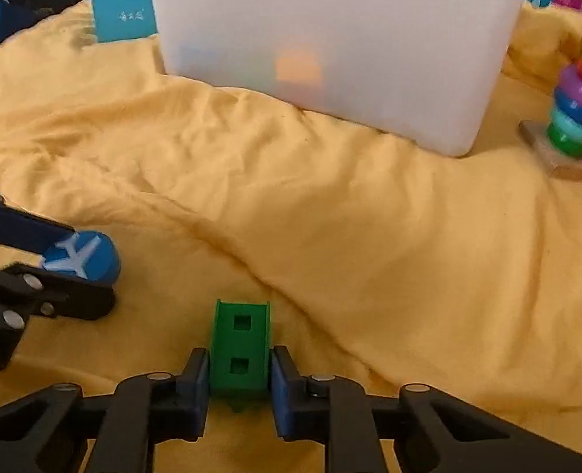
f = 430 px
depth to the light blue box at (x=122, y=15)	365 millimeters.
the translucent white bin at (x=331, y=29) camera range	244 millimeters.
estimated depth of pixel (x=5, y=153)	248 millimeters.
camera-to-pixel (x=566, y=414) distance	149 millimeters.
Distance (the light blue box at (x=122, y=15), the translucent white bin at (x=331, y=29))	242 millimeters.
pixel (x=438, y=426) distance to camera	73 millimeters.
distance camera to pixel (x=171, y=217)	217 millimeters.
pixel (x=388, y=374) distance from lens	162 millimeters.
